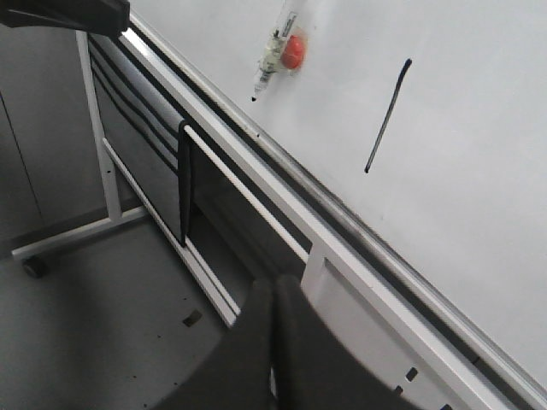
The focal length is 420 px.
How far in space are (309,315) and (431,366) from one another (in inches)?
12.59

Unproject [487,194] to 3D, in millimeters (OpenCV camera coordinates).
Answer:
(133, -1, 266)

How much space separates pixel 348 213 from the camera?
38.1 centimetres

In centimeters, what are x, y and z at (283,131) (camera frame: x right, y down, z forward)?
(0.7, -6.6, 42.2)

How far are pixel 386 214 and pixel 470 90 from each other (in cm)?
12.2

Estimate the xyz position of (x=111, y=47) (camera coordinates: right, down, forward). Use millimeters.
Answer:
(-300, -270, 765)

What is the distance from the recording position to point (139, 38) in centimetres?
67.1

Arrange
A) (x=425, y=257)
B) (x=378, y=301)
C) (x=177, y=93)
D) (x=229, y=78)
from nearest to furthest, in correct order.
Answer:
(x=425, y=257), (x=378, y=301), (x=229, y=78), (x=177, y=93)

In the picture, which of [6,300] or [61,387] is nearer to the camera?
[61,387]

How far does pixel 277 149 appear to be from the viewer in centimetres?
43.9

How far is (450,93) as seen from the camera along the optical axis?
26.4 centimetres

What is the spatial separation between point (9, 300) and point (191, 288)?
0.507 metres

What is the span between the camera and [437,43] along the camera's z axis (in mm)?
261

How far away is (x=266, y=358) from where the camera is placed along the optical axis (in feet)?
0.244

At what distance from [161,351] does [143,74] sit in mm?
780

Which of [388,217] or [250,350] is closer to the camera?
[250,350]

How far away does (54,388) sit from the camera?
1.041 metres

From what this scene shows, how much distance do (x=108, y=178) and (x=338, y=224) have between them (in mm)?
1006

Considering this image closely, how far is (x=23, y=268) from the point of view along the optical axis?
4.180 feet

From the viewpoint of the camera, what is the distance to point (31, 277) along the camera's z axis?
1.262m

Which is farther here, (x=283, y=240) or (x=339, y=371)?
(x=283, y=240)

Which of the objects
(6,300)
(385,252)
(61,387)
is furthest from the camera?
(6,300)

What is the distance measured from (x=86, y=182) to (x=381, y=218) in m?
1.071
